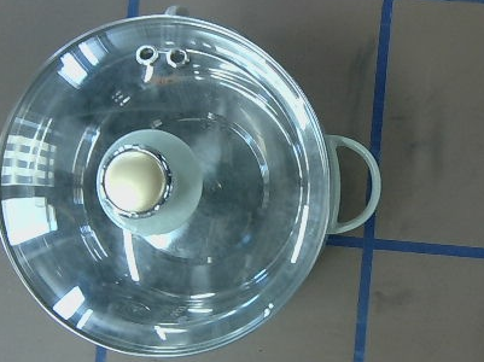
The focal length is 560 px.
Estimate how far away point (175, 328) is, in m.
0.409
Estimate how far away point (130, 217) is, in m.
0.339
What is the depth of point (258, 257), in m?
0.466
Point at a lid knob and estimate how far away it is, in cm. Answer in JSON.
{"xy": [138, 176], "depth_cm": 33.2}
